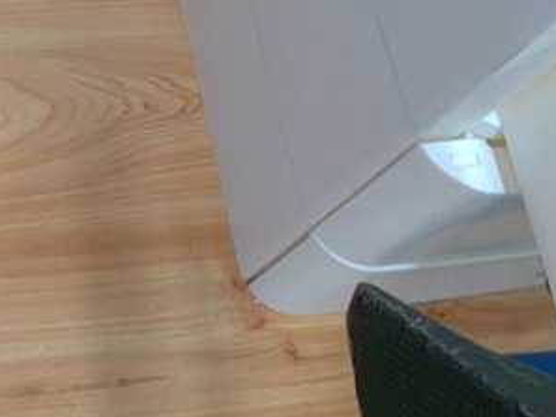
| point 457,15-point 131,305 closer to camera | point 457,15 |
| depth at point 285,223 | 31.1 centimetres |
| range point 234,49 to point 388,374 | 22.9 centimetres |
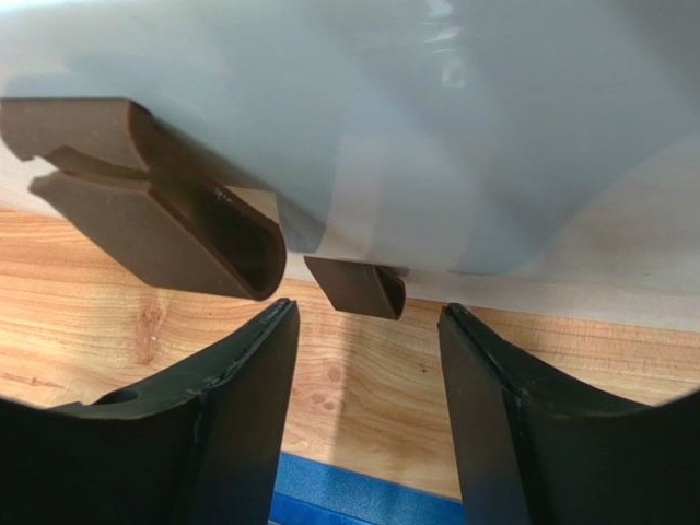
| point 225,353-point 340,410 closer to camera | point 225,353 |
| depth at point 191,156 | 6.3 centimetres |
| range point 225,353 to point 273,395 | 2.4 centimetres |
